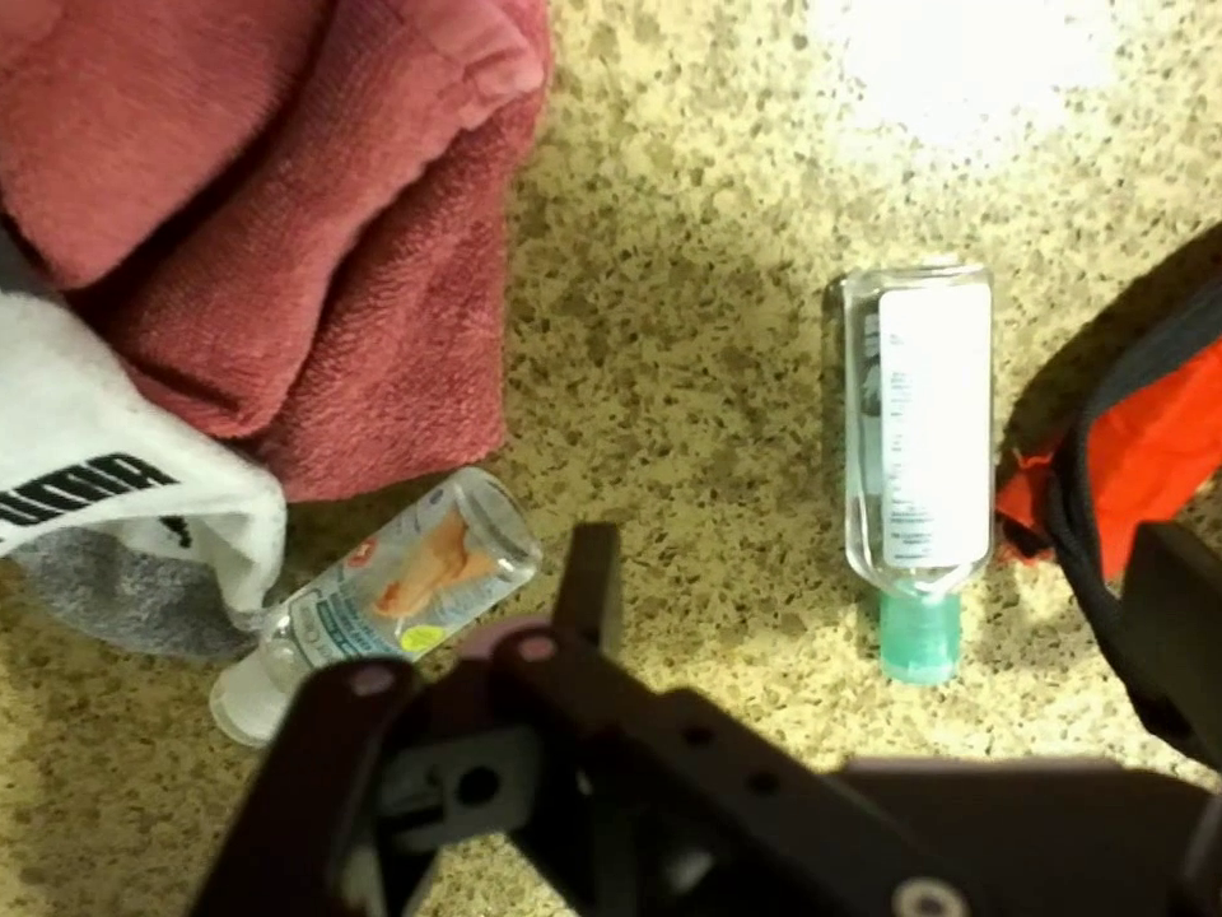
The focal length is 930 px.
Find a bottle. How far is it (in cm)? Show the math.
Pixel: (451, 555)
Opposite edges: (220, 727), (517, 507)
Size in the image = √((517 − 220)² + (727 − 507)²) = 370 px
Real size ≈ 10.0 cm
Distance = focal length × real size / size in the image = 930 × 10.0 / 370 = 25.1 cm
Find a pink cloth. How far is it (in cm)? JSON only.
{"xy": [259, 150], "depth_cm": 20.2}
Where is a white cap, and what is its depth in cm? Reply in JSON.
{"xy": [247, 698], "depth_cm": 25.3}
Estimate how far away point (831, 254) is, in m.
0.251
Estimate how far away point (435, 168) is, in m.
0.218
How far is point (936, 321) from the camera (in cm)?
23.4
